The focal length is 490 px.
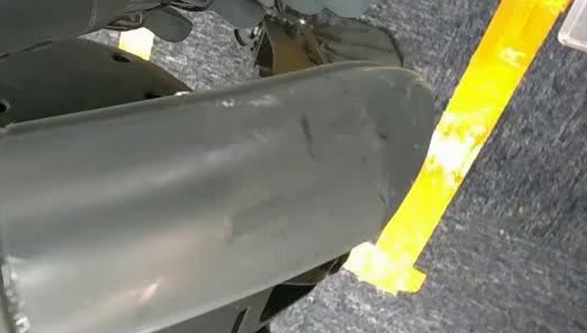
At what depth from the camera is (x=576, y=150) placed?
644 millimetres

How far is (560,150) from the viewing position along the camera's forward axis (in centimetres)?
64.9

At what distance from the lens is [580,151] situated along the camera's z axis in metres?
0.643

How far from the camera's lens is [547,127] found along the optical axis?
641 millimetres

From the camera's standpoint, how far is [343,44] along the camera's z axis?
658mm
